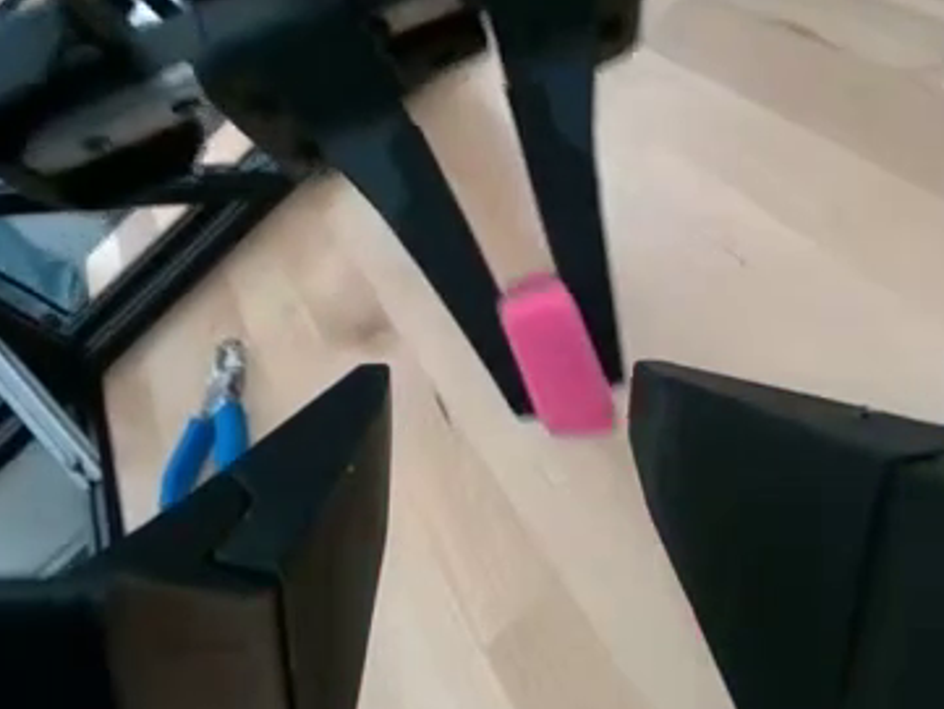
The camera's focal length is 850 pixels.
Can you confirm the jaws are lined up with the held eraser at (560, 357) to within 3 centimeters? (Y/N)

Y

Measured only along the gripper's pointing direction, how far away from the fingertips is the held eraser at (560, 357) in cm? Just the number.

3.4

